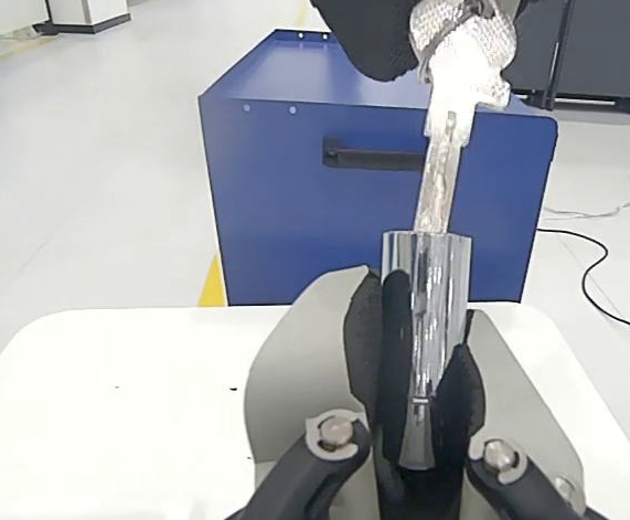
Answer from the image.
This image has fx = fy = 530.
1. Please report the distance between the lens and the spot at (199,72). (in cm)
468.7 cm
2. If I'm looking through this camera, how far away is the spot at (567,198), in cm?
253.4 cm
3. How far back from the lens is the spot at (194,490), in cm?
42.1 cm
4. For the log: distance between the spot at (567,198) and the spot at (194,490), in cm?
256.4 cm
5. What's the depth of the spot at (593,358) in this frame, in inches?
57.3 in
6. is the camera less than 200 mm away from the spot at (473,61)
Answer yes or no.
yes
